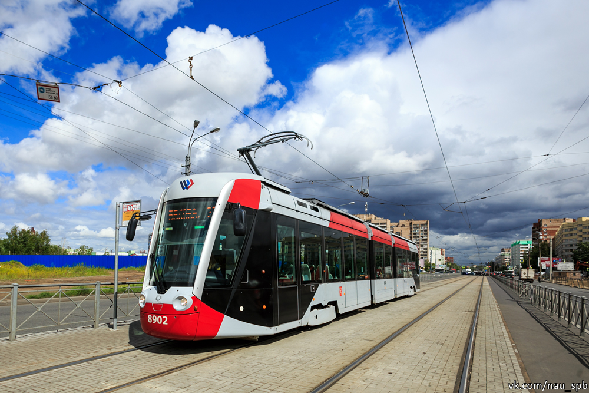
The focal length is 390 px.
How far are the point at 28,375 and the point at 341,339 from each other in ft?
19.4

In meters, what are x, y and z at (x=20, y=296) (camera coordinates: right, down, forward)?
(-7.00, 2.56, 9.98)

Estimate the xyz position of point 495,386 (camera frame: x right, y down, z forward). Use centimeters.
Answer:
(290, 273, 562)

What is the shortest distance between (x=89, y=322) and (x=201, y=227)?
6614 millimetres

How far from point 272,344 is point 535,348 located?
5796 mm

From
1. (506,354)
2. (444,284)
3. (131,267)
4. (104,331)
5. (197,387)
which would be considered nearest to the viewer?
(197,387)

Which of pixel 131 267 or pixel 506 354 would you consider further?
pixel 131 267

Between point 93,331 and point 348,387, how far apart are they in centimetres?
716

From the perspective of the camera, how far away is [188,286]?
6949 millimetres

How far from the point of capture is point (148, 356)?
696 centimetres

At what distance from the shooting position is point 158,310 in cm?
698

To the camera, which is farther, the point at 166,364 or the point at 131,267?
the point at 131,267

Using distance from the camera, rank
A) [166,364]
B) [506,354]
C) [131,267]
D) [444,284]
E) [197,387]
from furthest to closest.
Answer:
[131,267] > [444,284] > [506,354] > [166,364] > [197,387]

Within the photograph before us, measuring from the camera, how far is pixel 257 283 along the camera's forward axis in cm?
782

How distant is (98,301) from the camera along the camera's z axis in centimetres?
1020

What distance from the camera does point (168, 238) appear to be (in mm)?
7527

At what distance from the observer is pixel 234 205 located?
767cm

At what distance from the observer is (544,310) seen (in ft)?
54.2

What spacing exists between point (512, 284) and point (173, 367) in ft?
119

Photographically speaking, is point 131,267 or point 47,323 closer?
point 47,323

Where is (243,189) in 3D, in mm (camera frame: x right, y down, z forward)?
(-1047, -145, 8016)

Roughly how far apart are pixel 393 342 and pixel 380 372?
8.61 ft

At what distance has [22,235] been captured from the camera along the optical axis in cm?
6994
